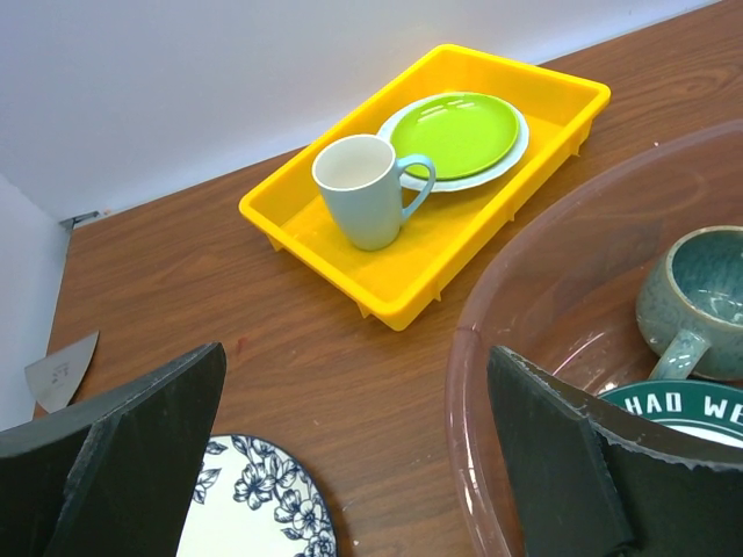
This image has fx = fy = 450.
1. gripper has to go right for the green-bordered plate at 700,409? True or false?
True
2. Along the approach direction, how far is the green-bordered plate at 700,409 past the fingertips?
Around 2.0 inches to go.
